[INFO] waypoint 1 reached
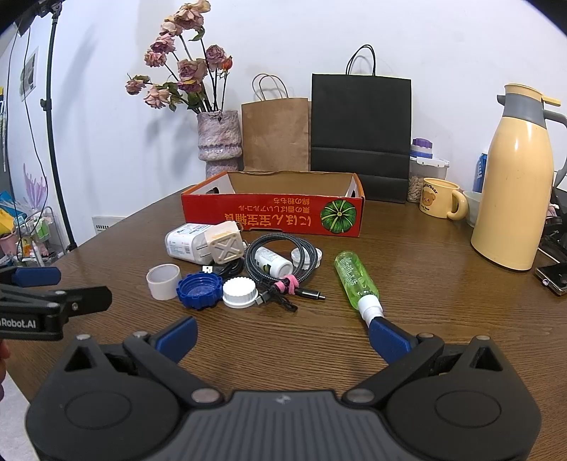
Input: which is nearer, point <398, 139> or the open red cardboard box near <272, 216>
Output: The open red cardboard box near <272, 216> is closest.
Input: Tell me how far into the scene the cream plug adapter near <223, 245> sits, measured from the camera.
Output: That's 32.1 cm.
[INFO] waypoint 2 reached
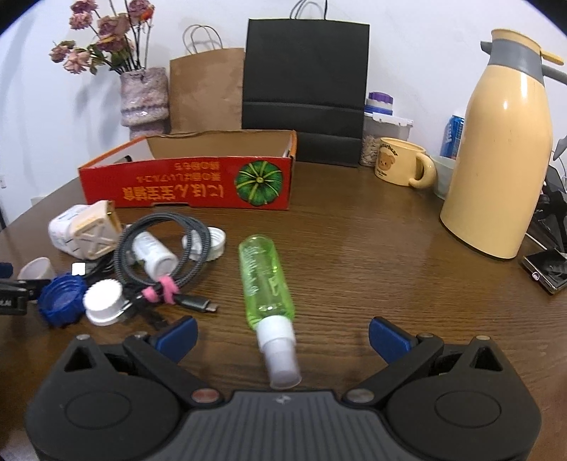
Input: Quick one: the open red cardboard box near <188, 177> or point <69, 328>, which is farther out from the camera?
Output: The open red cardboard box near <188, 177> is the farther one.
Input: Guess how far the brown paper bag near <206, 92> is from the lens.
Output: Approximately 51.8 cm.
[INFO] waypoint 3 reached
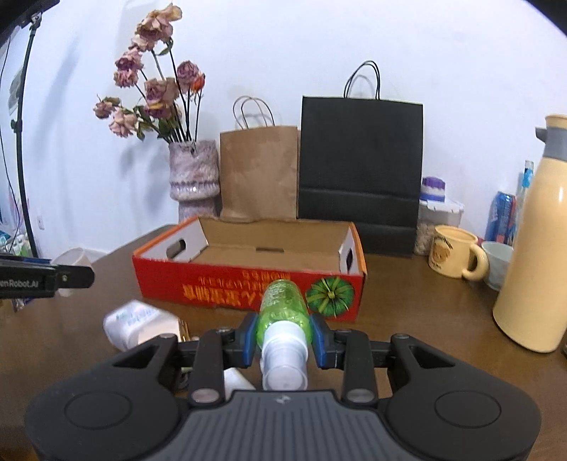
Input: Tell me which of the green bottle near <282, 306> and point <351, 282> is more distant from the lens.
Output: Point <351, 282>, by depth.
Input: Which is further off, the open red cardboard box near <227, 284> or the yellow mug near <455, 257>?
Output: The yellow mug is deeper.
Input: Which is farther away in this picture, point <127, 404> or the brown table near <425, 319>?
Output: I think the brown table near <425, 319>.
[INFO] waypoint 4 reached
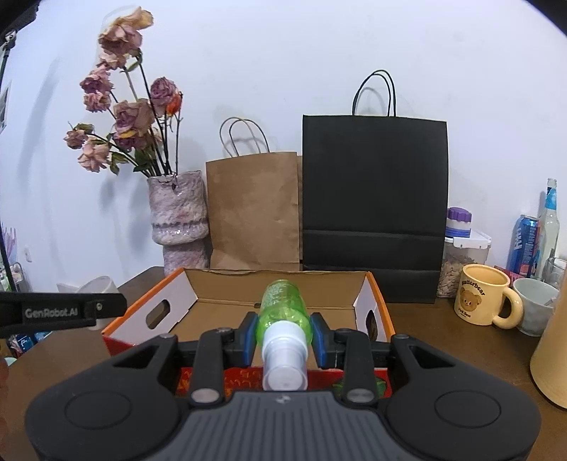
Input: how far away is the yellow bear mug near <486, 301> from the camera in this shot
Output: The depth is 32.9 cm.
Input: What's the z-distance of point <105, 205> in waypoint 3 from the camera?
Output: The depth is 86.1 cm.
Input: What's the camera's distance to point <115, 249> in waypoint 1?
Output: About 42.7 cm from the camera.
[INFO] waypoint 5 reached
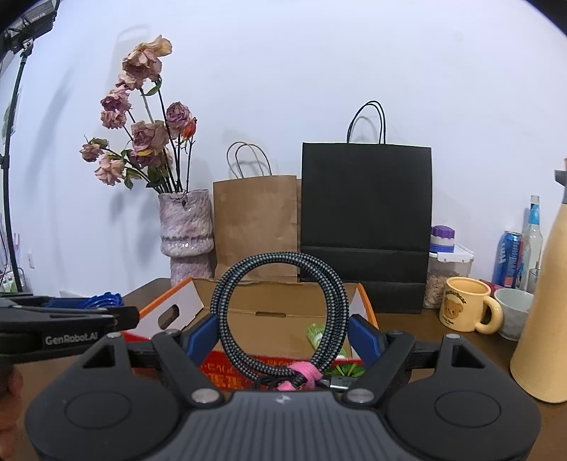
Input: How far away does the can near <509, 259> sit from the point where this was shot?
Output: 46.5 cm, roughly.
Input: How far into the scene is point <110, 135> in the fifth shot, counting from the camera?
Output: I'd say 68.4 cm.
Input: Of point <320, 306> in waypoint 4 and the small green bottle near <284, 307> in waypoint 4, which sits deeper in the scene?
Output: Point <320, 306> in waypoint 4 is more distant.
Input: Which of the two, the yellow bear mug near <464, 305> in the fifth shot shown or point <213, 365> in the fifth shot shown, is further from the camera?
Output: The yellow bear mug near <464, 305> in the fifth shot shown is further.
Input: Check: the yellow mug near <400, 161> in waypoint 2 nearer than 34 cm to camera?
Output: No
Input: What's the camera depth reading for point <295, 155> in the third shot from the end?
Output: 57.7 cm or so.
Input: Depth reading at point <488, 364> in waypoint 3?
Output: 22.5 cm or so.
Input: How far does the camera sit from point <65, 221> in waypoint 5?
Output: Looks like 83.0 cm.
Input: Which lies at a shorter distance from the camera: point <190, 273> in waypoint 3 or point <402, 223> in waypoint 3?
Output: point <190, 273> in waypoint 3
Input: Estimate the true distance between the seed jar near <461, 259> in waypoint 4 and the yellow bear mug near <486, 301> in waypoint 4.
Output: It's about 10.5 cm.
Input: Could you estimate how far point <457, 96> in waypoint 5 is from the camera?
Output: Approximately 44.7 cm.
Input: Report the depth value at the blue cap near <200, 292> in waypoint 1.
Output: Roughly 29.4 cm.
